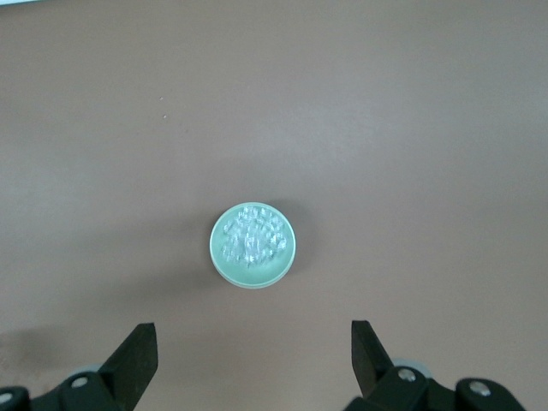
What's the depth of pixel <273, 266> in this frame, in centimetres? 54cm
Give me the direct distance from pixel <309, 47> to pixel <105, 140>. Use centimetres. 37cm
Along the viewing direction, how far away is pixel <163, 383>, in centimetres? 60cm
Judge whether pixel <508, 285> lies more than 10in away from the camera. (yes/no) yes
